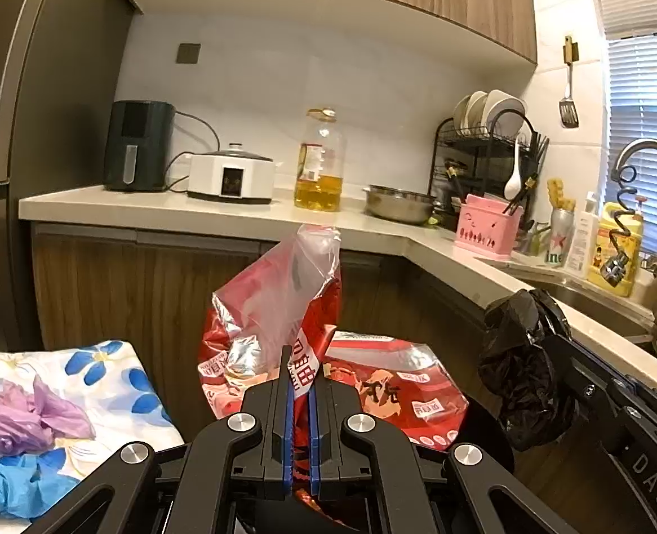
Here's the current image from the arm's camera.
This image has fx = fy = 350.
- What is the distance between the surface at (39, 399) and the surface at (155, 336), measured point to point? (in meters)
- About 0.557m
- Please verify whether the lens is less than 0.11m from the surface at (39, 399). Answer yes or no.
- No
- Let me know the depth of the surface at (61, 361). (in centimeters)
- About 33.6cm
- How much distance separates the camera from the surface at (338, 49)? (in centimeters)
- About 116.9cm
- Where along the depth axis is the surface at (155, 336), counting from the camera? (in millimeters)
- About 764mm
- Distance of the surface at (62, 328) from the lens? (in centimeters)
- About 70.2cm
